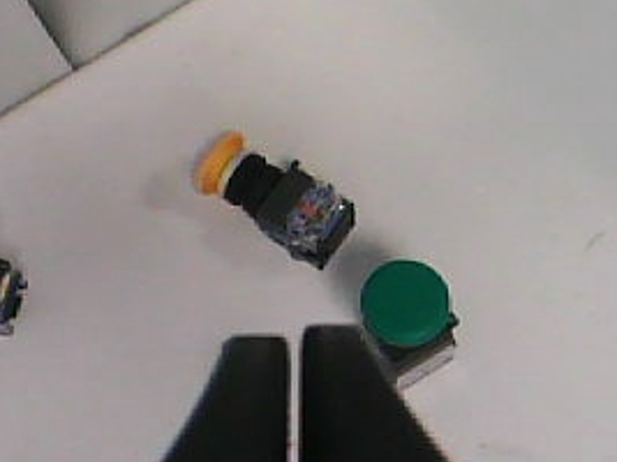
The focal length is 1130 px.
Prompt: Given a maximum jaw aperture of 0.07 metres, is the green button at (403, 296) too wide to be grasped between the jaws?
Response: No

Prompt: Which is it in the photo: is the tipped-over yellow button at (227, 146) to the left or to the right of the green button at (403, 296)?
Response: Left

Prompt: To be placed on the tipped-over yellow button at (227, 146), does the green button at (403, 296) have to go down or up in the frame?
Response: Up

